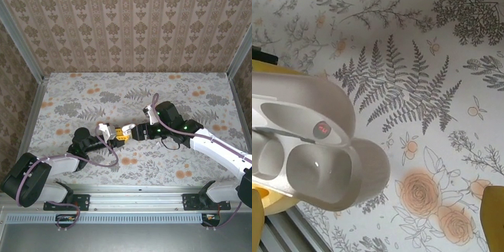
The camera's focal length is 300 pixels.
* **the lid at column 274, row 99 lateral position vs fingertips:** left: 1.0 inches
* **depth to the lid at column 274, row 99:** 3.1 inches
* **the lid at column 274, row 99 vert. offset from the gripper's centerline, wrist cam:** up: 1.4 inches
